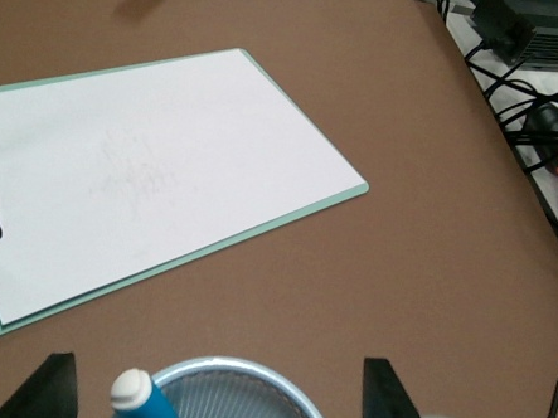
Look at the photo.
**Question:** Need the closer of point column 154, row 100 and point column 452, row 302 to the camera.
**Answer:** Point column 452, row 302

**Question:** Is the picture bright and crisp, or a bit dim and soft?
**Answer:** It is a bit dim and soft, with little fine detail.

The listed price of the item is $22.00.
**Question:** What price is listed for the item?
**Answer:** $22.00

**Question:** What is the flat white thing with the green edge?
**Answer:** It looks like a small whiteboard with a green border.

**Question:** Camera distance of the cup at pixel column 284, row 392?
**Answer:** 19.4 cm

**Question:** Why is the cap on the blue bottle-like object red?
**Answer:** The cap isn't red; it is white.

